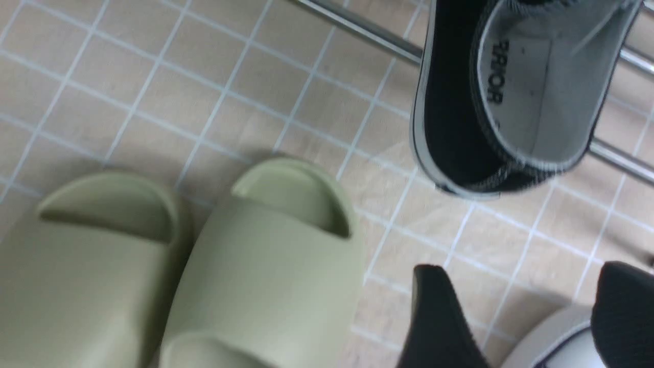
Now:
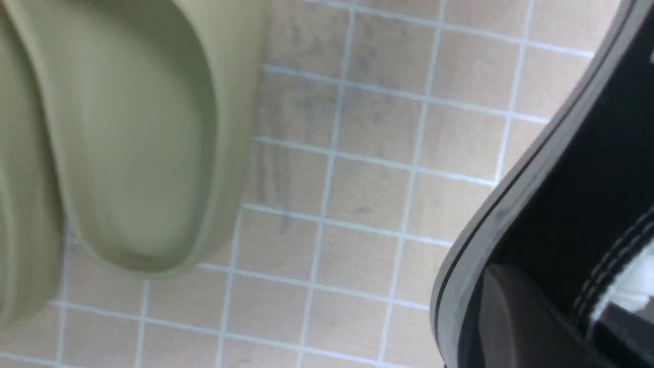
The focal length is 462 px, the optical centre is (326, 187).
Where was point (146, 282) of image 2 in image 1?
out of view
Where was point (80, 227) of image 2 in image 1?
out of view
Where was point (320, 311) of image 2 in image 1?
out of view
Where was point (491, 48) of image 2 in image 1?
out of view
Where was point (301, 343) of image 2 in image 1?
out of view
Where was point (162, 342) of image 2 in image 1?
out of view
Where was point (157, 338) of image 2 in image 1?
out of view
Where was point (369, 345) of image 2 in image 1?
out of view
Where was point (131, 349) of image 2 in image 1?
out of view
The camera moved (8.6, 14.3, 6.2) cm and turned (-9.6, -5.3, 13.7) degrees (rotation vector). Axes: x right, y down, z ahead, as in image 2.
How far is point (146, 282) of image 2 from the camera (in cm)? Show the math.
Match in image 1: out of view, so can't triangulate
Estimated depth ≈ 28.2 cm
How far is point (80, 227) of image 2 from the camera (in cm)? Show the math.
Match in image 1: out of view, so can't triangulate
Estimated depth ≈ 24.3 cm
